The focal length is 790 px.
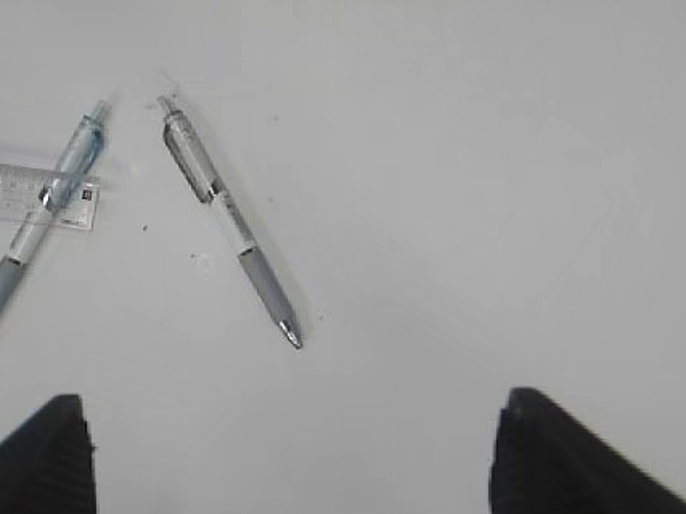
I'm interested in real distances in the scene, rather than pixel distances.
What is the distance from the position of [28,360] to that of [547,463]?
0.36 m

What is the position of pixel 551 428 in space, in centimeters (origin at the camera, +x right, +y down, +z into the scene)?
(2.7, 2.2, 10.6)

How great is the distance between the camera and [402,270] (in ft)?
1.32

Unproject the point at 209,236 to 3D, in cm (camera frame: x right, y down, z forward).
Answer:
(-6.9, -1.0, 40.7)

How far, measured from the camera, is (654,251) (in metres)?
0.40

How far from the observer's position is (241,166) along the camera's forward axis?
0.41m

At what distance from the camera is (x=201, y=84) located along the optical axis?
1.362 ft

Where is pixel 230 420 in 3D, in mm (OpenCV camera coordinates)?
(-57, 83, 398)

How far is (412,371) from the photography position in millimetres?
396

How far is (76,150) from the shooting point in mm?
406

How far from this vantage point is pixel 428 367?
39.6cm

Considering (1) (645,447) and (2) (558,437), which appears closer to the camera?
(2) (558,437)

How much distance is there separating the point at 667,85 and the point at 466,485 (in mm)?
221

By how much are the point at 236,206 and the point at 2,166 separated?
12.8 centimetres

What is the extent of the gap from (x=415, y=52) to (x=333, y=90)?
0.05 m

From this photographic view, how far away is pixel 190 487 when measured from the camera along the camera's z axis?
15.56 inches

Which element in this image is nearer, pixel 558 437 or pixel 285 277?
pixel 558 437

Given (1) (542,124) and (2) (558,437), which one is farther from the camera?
(1) (542,124)

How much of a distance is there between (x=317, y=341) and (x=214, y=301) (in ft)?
0.19

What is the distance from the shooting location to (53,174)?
406 mm

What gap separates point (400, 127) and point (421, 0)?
68 mm
